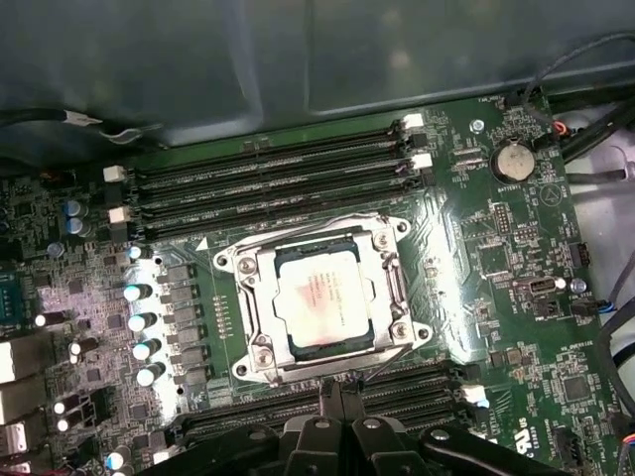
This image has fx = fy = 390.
Operator: I want to know how far the spot at pixel 345,275 is from the camera.
Robot: The spot at pixel 345,275 lies at roughly 20 cm from the camera.
Operator: How far back from the lens is the spot at pixel 602,119?
Robot: The range from the camera to the spot at pixel 602,119 is 23 cm.
Operator: I want the depth gap: how far behind the spot at pixel 263,17 is the spot at pixel 295,277?
Robot: In this image, the spot at pixel 295,277 is behind the spot at pixel 263,17 by roughly 8 cm.
Operator: Camera distance of the spot at pixel 423,183?
Robot: From where the picture was taken, the spot at pixel 423,183 is about 20 cm away.
Operator: Find out if the spot at pixel 121,159 is farther than 30 cm from the camera
Robot: No.
Operator: How far back from the lens is the spot at pixel 153,171?
Robot: The estimated depth of the spot at pixel 153,171 from the camera is 20 cm.
